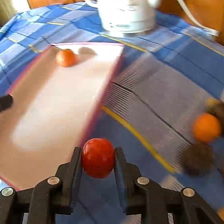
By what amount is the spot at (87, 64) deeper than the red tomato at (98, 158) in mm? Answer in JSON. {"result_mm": 196}
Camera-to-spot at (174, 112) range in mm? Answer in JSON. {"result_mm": 217}
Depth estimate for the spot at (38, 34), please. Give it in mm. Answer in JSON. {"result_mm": 473}
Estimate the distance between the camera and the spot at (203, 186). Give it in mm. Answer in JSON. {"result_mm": 152}
